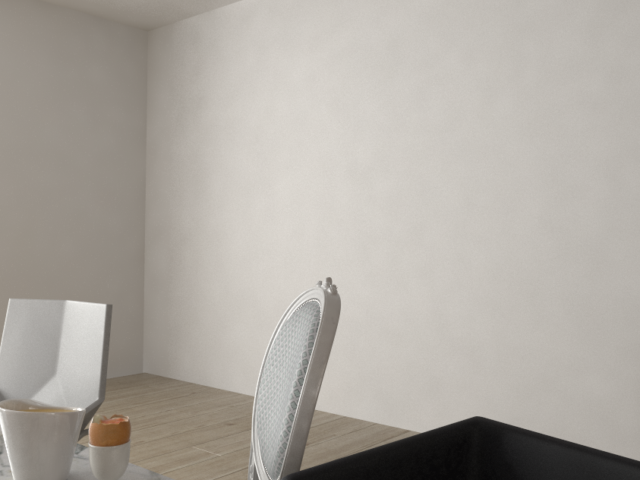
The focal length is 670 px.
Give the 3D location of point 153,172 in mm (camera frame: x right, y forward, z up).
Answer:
(-1144, 4607, 468)

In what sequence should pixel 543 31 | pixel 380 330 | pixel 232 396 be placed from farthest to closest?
1. pixel 232 396
2. pixel 380 330
3. pixel 543 31

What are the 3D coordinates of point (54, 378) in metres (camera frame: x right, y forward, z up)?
(-0.70, 1.78, -0.37)

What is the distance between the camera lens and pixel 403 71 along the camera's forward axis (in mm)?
3308

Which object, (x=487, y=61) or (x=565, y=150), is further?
(x=487, y=61)

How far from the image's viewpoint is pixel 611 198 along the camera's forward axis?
268 centimetres

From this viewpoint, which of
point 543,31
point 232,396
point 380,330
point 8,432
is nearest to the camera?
point 8,432

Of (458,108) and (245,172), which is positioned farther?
(245,172)

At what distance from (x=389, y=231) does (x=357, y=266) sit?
26 cm

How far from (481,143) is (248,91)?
5.19 ft

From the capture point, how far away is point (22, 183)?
3.99m

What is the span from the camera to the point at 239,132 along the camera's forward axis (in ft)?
13.3

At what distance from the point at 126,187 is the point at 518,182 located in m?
2.72

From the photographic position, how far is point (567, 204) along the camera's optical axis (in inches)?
110

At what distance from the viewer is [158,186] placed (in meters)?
4.57

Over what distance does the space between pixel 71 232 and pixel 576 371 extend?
3.06 m

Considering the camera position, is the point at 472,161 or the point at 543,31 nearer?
the point at 543,31

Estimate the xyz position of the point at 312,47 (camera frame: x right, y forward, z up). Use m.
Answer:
(-0.04, 3.69, 1.06)

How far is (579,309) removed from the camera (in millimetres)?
2759

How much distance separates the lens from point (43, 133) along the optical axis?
4092 millimetres

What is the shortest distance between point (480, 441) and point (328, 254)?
2455mm

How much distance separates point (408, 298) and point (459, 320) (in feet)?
0.95

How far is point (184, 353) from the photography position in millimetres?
4369
